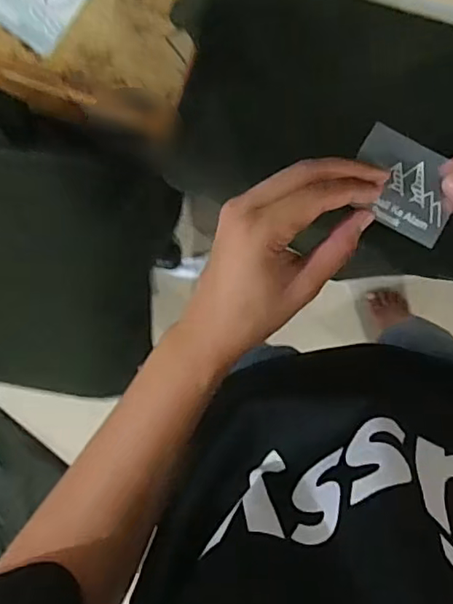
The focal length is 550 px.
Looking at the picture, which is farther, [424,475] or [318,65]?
[318,65]

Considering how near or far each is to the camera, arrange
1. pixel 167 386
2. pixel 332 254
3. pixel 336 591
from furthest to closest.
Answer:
pixel 167 386, pixel 332 254, pixel 336 591

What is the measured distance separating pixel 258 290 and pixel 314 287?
3.3 cm

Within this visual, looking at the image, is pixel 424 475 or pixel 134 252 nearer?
pixel 424 475

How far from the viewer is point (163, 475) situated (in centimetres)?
34.9

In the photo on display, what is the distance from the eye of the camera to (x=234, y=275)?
297mm

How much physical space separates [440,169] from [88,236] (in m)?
0.860

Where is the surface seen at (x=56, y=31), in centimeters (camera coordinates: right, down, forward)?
(-17.2, -27.3, 53.3)

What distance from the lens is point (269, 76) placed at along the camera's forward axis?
378mm

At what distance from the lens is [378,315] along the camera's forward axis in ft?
4.239

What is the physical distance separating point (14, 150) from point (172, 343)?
28.85 inches

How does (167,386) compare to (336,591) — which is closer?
(336,591)

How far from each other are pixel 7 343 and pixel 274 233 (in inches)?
35.19

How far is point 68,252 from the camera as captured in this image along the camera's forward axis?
1.070 metres

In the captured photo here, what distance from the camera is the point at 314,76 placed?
14.92 inches

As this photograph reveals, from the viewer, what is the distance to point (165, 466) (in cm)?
34.7

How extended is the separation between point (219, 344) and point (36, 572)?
0.164 meters

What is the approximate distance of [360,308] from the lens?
4.260 feet

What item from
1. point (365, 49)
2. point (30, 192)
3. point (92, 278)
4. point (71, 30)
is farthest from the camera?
point (92, 278)

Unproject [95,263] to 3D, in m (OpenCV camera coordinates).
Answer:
(-0.263, -0.077, 1.092)

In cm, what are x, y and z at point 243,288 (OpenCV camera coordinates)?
(0.9, -0.8, 29.7)

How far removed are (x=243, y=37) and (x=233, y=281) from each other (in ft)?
0.604

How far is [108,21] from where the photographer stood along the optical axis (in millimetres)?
529
